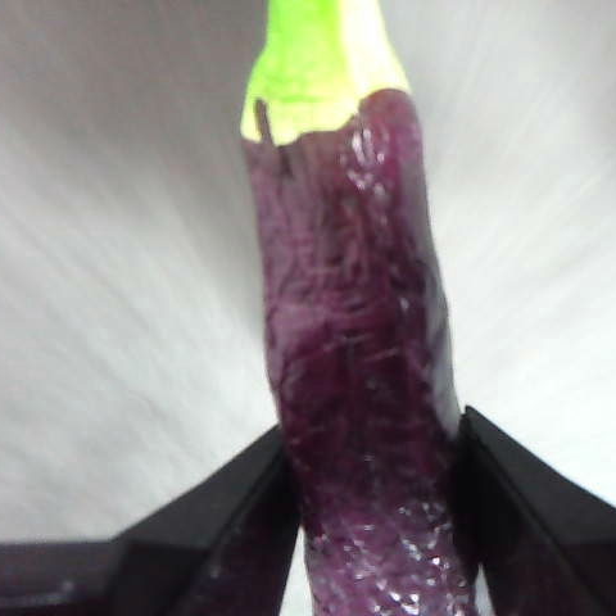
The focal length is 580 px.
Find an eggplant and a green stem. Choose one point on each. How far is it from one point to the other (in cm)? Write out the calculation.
Eggplant: pixel (356, 372), depth: about 9.1 cm
Green stem: pixel (317, 58), depth: about 8.2 cm
Offset in the image plane: about 4.6 cm
Depth offset = 9.1 - 8.2 = 0.9 cm
Straight-line distance = sqrt(offset in the image plane^2 + depth offset^2) = sqrt(4.6^2 + 0.9^2) = 4.7 cm
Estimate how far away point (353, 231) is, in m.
0.086
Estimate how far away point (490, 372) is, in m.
0.248
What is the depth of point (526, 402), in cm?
25.2
